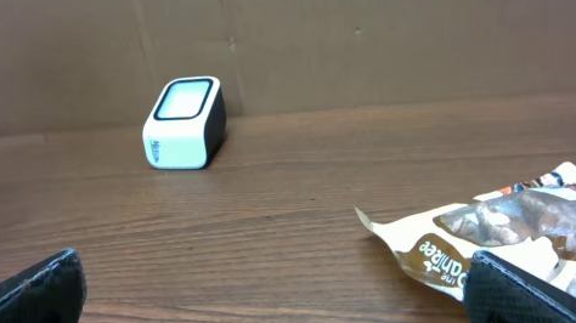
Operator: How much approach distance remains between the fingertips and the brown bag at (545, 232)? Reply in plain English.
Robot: Moving straight along its axis, the tool tip reaches the level of the brown bag at (545, 232) after 0.159 meters.
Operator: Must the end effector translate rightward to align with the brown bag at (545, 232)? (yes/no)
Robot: yes
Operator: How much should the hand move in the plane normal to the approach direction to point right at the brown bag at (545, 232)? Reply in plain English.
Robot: The in-plane displacement from the gripper axis to the brown bag at (545, 232) amounts to 0.200 meters right and 0.119 meters down.
